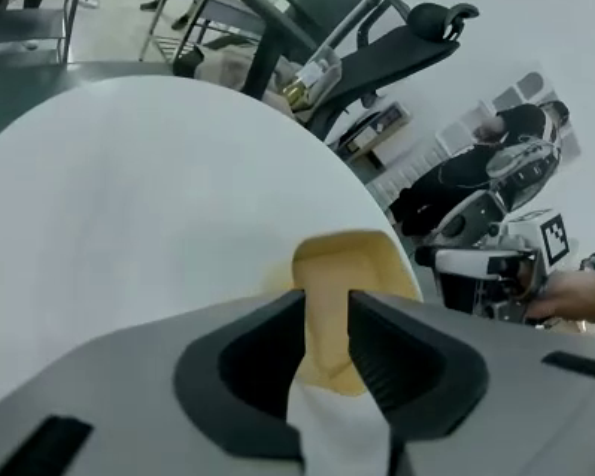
Can you tell me which is farther away, the spot at pixel (218, 9) or the spot at pixel (173, 235)?
[A] the spot at pixel (173, 235)
[B] the spot at pixel (218, 9)
B
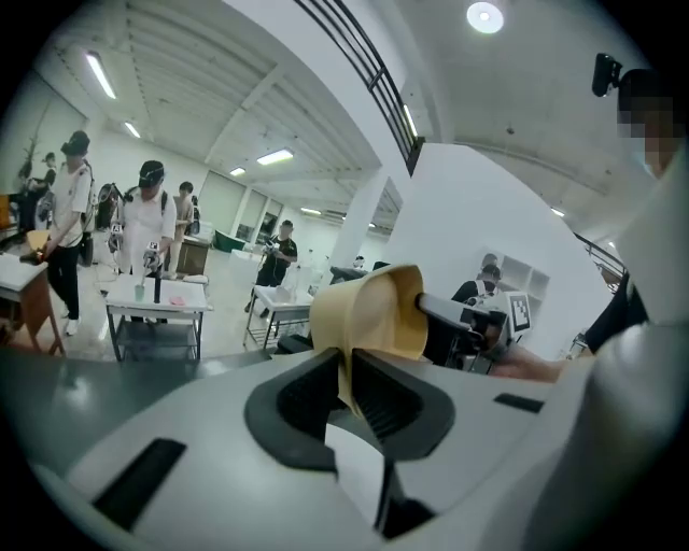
Can you tell me which is farther away, the spot at pixel (261, 298) or the spot at pixel (242, 282)?
[A] the spot at pixel (242, 282)
[B] the spot at pixel (261, 298)
A
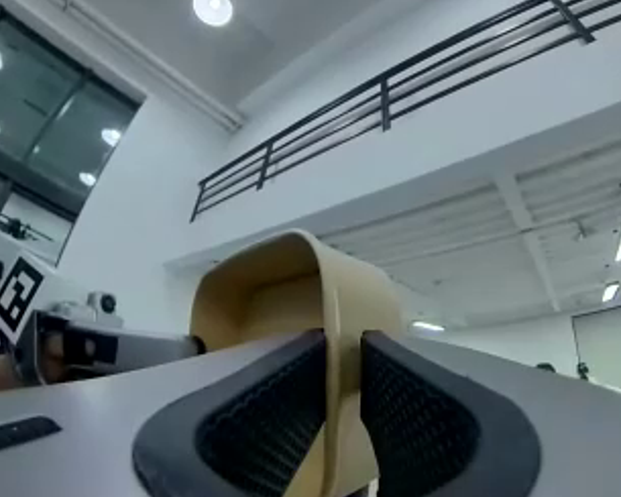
Can you tell me which is farther away, the spot at pixel (503, 218) or the spot at pixel (446, 288)?
[A] the spot at pixel (446, 288)
[B] the spot at pixel (503, 218)
A
